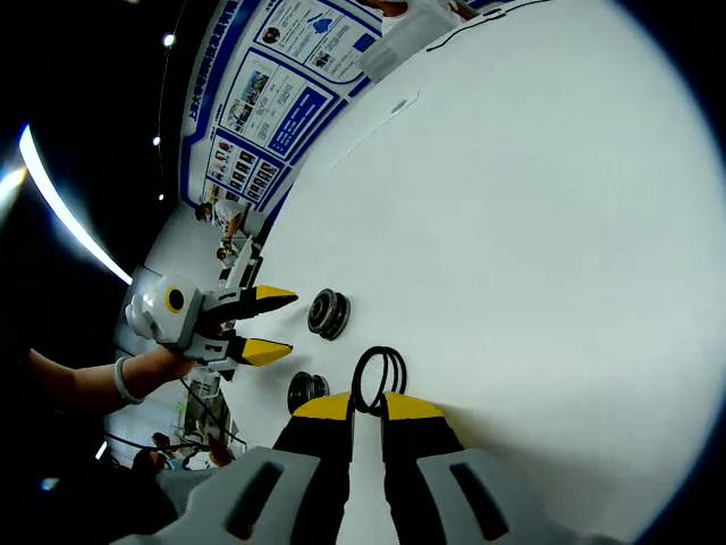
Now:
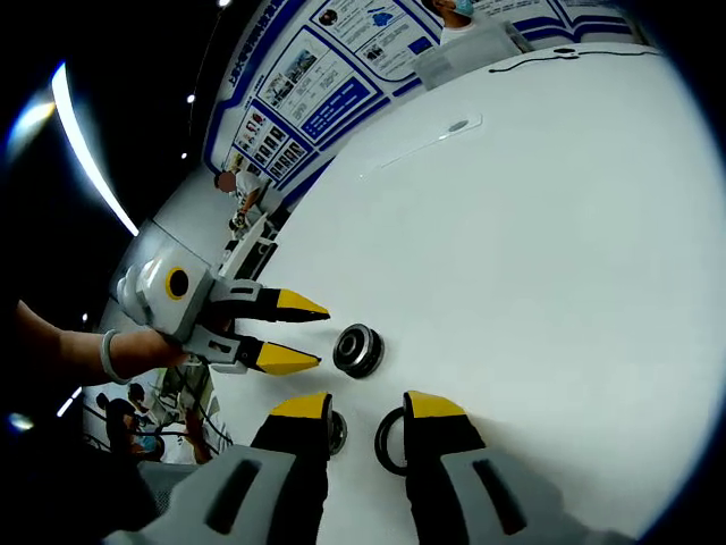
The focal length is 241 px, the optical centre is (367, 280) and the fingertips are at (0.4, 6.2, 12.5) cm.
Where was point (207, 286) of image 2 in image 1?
[198, 301]
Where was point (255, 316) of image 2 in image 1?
[240, 315]
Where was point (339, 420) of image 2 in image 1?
[319, 380]
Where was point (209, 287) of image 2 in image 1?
[200, 301]
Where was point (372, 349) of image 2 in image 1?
[337, 307]
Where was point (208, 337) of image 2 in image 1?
[204, 342]
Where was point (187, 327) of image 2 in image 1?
[187, 335]
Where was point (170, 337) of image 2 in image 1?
[174, 346]
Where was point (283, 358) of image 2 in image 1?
[263, 348]
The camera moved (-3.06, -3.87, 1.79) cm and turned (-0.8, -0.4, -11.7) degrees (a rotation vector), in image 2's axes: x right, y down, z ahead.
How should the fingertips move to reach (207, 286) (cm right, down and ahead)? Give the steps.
Match in image 1: (198, 301)
Lens distortion: too large to triangulate
Estimated depth ≈ 19.2 cm
Right of the camera ≈ -15.2 cm
Down from the camera ≈ 0.6 cm
Offset = (right, down, depth) − fingertips = (-15.2, 0.6, 19.2) − (0.4, 6.2, 12.5) = (-15.6, -5.6, 6.7) cm
Would closing now pinch that exact spot? no
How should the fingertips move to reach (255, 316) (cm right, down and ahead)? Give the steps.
Match in image 1: (240, 315)
Lens distortion: too large to triangulate
Estimated depth ≈ 20.6 cm
Right of the camera ≈ -10.4 cm
Down from the camera ≈ 3.3 cm
Offset = (right, down, depth) − fingertips = (-10.4, 3.3, 20.6) − (0.4, 6.2, 12.5) = (-10.8, -2.9, 8.1) cm
Would closing now pinch that exact spot? no
